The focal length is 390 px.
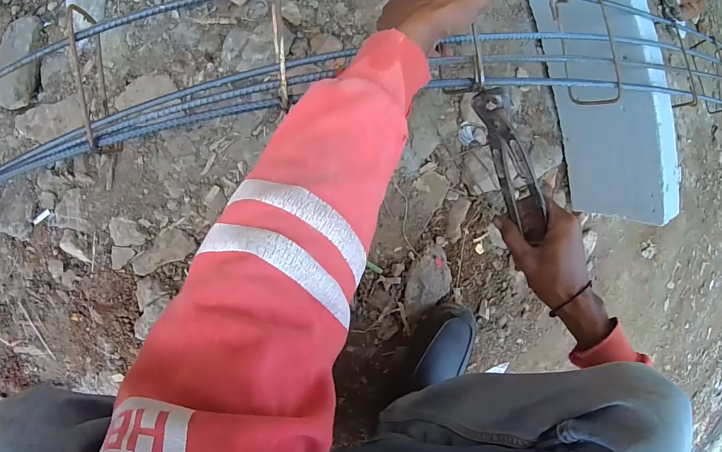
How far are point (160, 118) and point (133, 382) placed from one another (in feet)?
0.711

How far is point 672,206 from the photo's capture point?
0.457m

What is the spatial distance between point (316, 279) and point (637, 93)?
530 millimetres

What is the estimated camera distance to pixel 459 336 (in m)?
0.542

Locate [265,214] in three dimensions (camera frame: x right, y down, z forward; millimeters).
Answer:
(-51, -6, 202)

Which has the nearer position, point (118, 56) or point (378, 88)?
point (378, 88)

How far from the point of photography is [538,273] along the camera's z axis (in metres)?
0.368

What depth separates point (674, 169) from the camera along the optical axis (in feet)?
1.491

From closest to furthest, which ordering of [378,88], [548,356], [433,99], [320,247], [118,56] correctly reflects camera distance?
[320,247] → [378,88] → [118,56] → [433,99] → [548,356]

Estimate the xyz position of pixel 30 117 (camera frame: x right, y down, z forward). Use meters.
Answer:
(-0.448, -0.158, 0.371)

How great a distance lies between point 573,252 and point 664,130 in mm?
302

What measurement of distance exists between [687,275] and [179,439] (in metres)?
1.347

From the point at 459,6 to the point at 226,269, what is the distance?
275 millimetres

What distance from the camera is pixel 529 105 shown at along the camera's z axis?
0.591 metres

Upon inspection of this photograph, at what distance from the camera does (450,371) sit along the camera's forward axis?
56.3 centimetres

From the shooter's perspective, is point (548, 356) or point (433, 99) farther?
point (548, 356)

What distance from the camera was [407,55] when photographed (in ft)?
0.859

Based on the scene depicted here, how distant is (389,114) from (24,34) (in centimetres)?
50.9

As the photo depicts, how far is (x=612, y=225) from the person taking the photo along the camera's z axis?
71.3 centimetres

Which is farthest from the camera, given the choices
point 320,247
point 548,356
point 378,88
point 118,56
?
point 548,356

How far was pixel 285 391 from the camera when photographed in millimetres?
172

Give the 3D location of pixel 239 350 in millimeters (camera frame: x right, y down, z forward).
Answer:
(-55, 57, 164)
